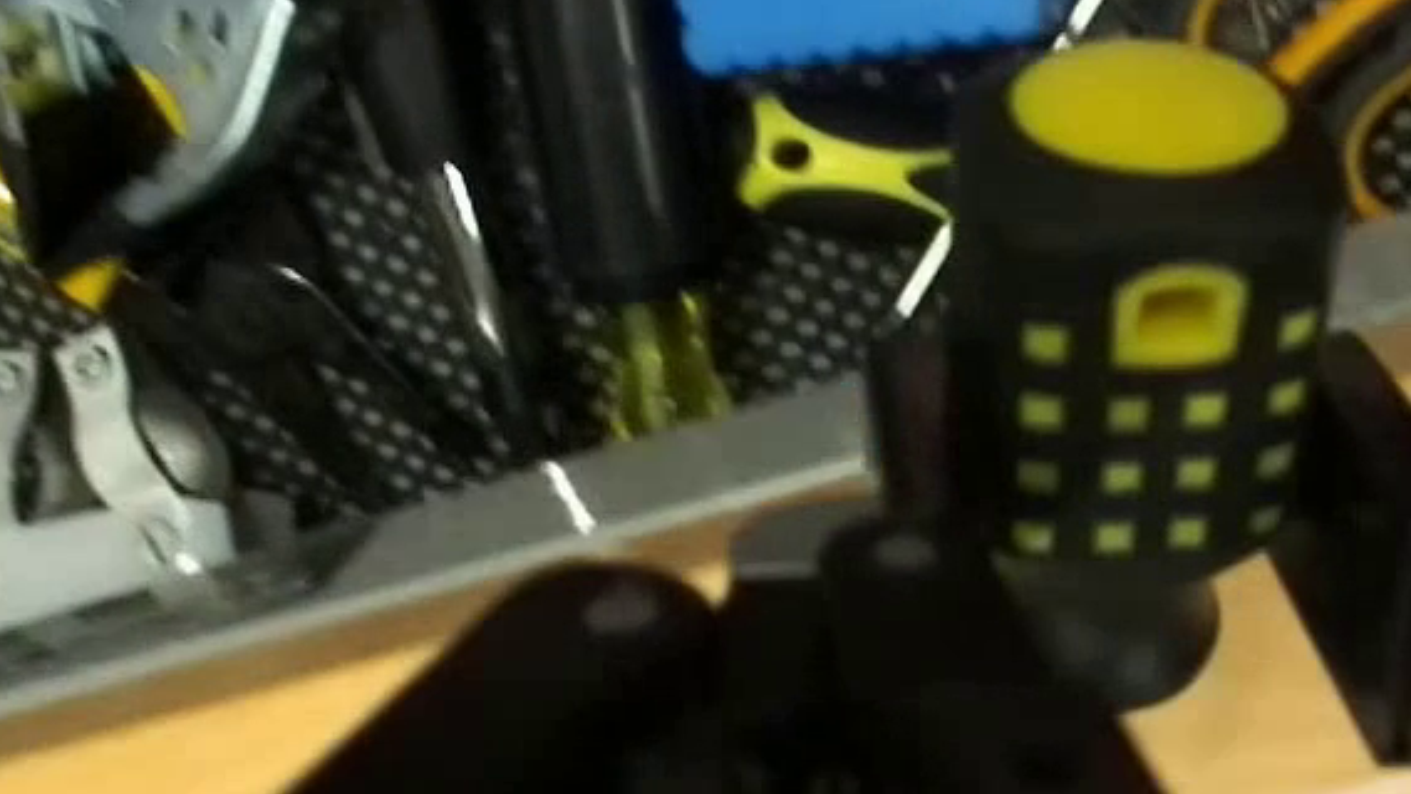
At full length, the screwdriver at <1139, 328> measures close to 46 mm.
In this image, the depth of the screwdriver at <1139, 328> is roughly 142 mm.
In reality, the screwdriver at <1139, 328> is 29 mm wide.
